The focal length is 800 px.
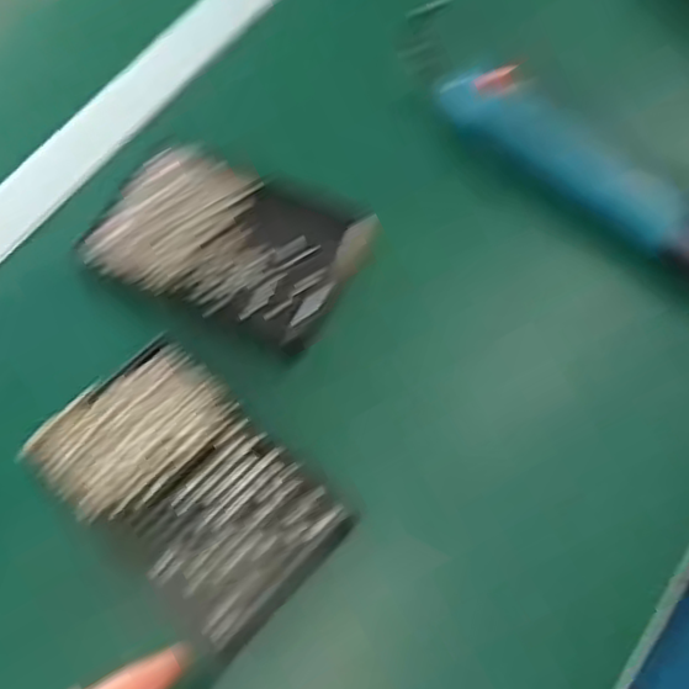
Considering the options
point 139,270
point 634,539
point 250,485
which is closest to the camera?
point 250,485

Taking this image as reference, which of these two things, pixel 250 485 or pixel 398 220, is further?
pixel 398 220

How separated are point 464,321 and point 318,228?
16.4 centimetres

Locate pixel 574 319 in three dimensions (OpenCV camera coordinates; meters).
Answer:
(0.157, -0.016, 0.547)

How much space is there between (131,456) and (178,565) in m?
0.059

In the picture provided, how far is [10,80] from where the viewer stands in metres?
1.219

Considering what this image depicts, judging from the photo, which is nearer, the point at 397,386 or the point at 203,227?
the point at 203,227

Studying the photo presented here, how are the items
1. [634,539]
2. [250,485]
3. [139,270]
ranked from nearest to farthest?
[250,485], [139,270], [634,539]

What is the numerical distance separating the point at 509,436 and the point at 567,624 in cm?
13.6

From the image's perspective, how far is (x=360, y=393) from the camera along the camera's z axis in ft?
1.938

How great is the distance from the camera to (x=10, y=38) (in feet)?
3.949

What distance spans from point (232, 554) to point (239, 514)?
0.062ft

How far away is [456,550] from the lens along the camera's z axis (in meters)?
0.579

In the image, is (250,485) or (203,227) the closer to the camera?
(250,485)

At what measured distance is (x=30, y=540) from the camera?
48.1 cm

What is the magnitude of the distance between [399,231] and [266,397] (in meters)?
0.153

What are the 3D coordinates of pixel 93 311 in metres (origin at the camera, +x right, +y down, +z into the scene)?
(-0.164, -0.021, 0.525)

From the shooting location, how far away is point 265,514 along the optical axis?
37.6 cm

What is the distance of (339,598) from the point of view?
575mm

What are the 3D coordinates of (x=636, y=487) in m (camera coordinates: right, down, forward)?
(0.199, 0.098, 0.542)

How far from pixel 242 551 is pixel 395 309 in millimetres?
264

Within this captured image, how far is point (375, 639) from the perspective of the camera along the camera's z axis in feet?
1.867

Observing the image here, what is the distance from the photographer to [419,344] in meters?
0.587
